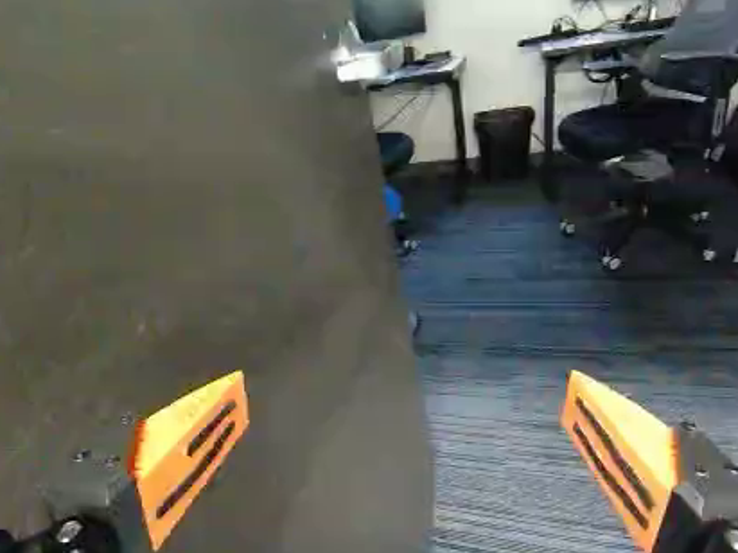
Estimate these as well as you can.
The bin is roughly 0.3m across.
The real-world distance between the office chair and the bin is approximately 1.2m.
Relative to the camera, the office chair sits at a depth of 1.6m.
